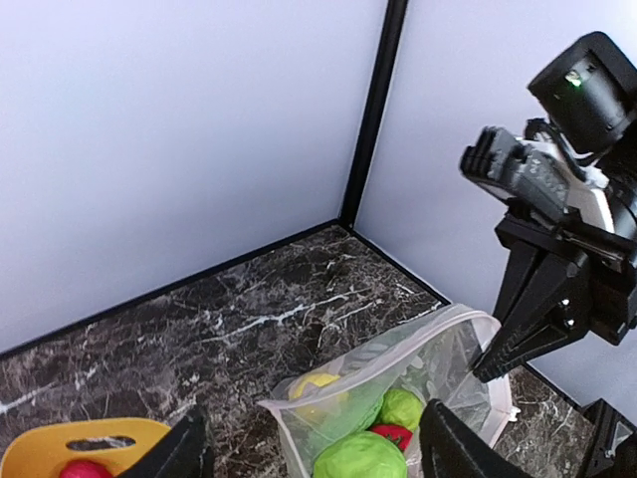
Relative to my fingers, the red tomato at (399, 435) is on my right.
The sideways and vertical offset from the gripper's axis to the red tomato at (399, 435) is 10 cm right and 25 cm down.
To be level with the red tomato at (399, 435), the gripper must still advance 15 cm.
